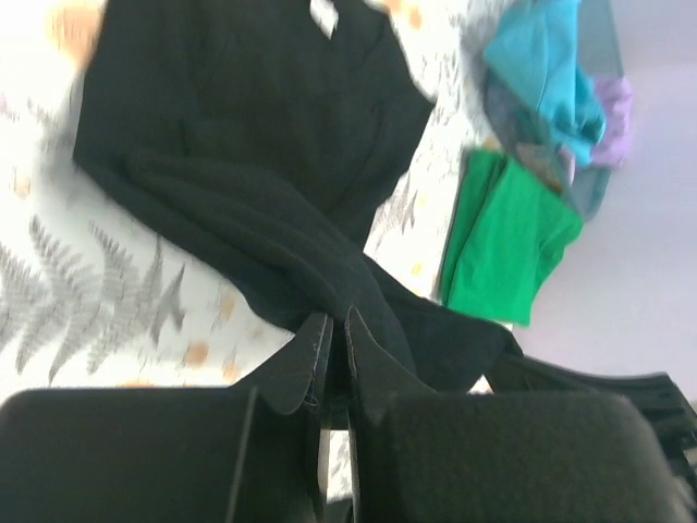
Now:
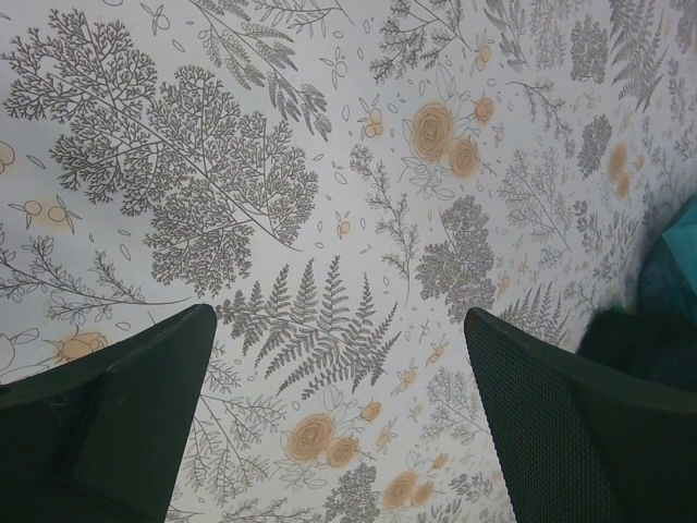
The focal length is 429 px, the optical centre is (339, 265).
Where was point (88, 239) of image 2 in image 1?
out of view
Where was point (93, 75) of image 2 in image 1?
out of view
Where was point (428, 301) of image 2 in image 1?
hidden
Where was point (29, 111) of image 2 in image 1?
out of view
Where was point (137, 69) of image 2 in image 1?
out of view
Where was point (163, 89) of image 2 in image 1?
out of view
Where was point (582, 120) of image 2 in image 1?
out of view
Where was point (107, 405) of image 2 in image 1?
on the gripper
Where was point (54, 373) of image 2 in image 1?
on the gripper
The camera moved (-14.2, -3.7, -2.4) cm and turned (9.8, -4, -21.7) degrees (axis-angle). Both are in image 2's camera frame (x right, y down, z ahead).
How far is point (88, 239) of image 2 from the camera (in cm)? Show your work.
In image 1: out of view, so can't triangulate
Depth by eye ≈ 19.5 cm
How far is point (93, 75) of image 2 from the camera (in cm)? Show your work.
In image 1: out of view, so can't triangulate
Depth by eye ≈ 17.8 cm
